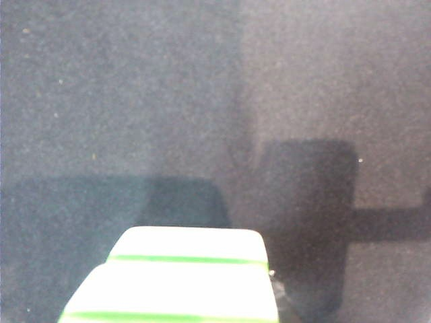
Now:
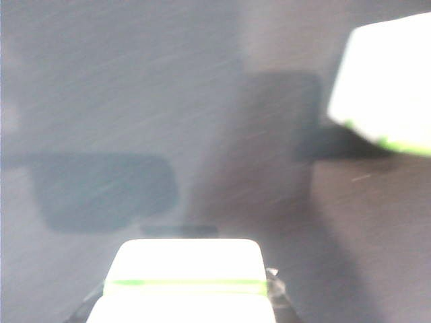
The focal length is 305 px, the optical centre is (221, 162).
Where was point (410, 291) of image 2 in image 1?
out of view
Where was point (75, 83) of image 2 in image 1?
out of view
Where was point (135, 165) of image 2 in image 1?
out of view
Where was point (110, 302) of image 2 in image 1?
on the gripper
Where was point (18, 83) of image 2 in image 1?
out of view
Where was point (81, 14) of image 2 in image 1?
out of view
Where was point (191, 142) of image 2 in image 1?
out of view
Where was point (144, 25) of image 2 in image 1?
out of view
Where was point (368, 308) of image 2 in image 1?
out of view
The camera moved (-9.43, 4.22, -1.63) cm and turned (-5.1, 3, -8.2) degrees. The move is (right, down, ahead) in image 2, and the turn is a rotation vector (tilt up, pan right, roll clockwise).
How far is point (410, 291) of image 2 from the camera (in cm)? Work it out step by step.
Same point in image 1: out of view, so can't triangulate
Depth ≈ 15.6 cm
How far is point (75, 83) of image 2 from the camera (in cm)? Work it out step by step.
Same point in image 1: out of view, so can't triangulate
Depth ≈ 11.4 cm
